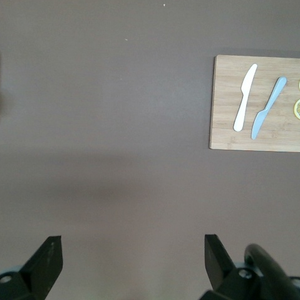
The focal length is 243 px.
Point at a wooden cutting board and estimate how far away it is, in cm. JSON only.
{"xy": [277, 102], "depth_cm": 62.7}
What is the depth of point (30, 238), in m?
0.669
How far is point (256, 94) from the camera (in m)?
0.623
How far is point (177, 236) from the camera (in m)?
0.676
